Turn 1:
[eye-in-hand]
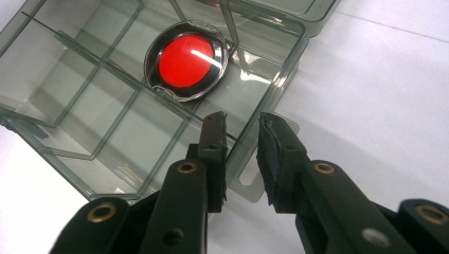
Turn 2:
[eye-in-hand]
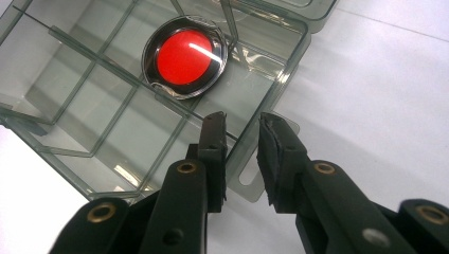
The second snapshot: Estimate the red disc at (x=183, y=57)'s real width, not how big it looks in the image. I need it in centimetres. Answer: 3.9 centimetres
